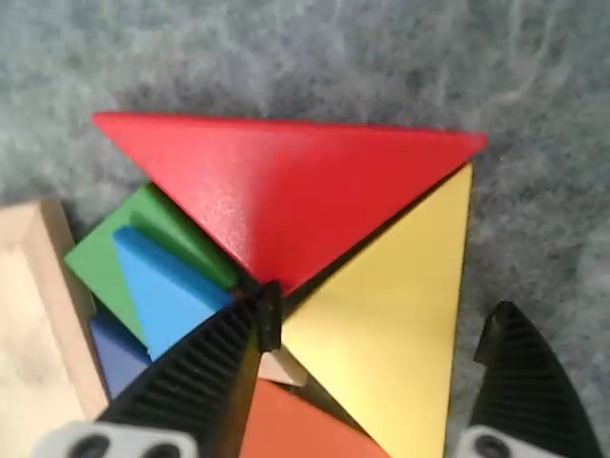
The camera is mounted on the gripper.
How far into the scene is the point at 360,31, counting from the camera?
10.5 cm
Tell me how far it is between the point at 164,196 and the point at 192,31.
4.3 cm
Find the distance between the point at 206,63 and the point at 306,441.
11.2 cm
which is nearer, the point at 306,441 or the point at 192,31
the point at 192,31
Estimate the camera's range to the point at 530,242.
11.2 cm
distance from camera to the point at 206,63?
11.1 cm
